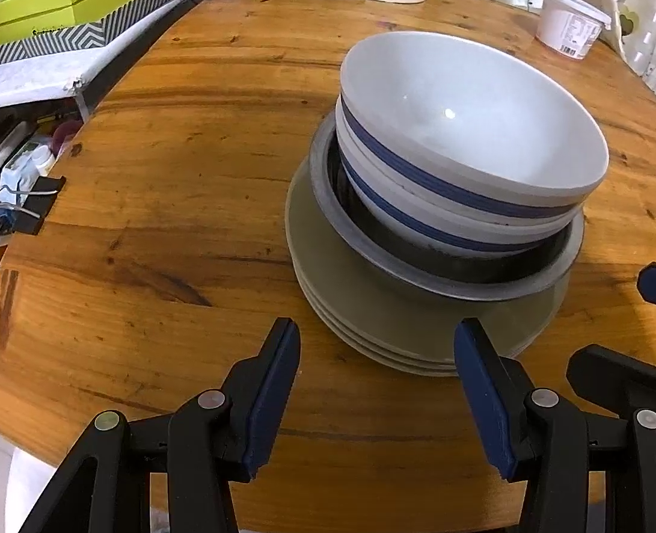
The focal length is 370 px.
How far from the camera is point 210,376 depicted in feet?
0.53

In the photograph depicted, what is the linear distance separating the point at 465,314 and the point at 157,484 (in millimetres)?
157

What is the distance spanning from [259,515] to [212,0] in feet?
1.86

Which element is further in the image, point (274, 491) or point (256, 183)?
point (256, 183)

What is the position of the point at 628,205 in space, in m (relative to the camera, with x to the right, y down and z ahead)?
(0.255, -0.047, 0.235)

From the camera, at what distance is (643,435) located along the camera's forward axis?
0.171 feet

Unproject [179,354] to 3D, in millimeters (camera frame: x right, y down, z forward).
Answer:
(-72, 43, 165)

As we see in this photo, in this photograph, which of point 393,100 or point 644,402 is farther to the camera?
point 393,100

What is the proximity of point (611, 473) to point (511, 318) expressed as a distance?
3.66 inches

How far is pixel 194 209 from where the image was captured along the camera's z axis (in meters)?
0.21

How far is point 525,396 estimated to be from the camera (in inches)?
3.01

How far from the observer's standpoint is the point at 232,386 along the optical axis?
0.09 m

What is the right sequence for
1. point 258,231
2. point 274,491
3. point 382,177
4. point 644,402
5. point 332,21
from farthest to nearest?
point 332,21, point 258,231, point 274,491, point 382,177, point 644,402

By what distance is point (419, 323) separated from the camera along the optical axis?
144 millimetres

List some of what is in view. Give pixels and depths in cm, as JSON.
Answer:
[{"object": "grey-rimmed dark dish", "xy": [437, 280], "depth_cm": 12.0}, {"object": "white plastic tub", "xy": [569, 22], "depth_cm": 35.3}, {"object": "round wooden table", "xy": [148, 203], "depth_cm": 21.2}]

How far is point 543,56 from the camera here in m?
0.39

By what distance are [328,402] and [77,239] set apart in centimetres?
17.9

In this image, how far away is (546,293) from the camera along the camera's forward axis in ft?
0.50
